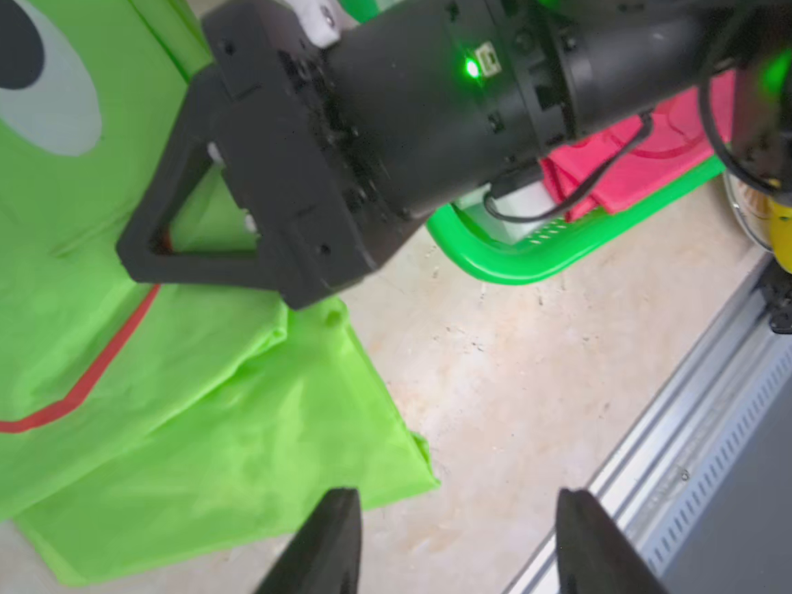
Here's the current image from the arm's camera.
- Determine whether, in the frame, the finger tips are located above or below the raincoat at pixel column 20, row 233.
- below
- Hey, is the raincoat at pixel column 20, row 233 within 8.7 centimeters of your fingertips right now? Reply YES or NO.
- NO
